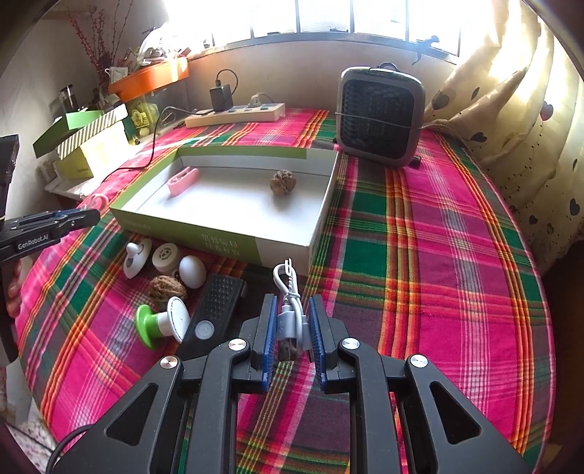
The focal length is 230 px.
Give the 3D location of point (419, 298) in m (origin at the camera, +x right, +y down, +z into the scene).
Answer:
(0.100, 0.041, 0.149)

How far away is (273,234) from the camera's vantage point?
0.660ft

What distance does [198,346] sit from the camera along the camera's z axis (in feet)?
0.38

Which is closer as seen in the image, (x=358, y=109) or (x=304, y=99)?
(x=358, y=109)

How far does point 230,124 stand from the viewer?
0.44m

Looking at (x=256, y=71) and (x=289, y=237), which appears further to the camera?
(x=256, y=71)

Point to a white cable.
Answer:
[290,310]

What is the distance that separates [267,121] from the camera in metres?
0.43

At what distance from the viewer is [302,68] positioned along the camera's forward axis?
455 millimetres

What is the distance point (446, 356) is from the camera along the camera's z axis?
0.12 metres

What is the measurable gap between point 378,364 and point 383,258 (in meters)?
0.12

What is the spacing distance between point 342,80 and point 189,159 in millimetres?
244

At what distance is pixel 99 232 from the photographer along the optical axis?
231 mm

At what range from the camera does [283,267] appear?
0.14 m

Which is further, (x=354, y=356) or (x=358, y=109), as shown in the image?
(x=358, y=109)

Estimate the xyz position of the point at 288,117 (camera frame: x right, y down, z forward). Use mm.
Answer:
(-5, -283, 443)

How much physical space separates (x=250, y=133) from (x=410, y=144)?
0.941ft

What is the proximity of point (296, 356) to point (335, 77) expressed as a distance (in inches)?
23.68
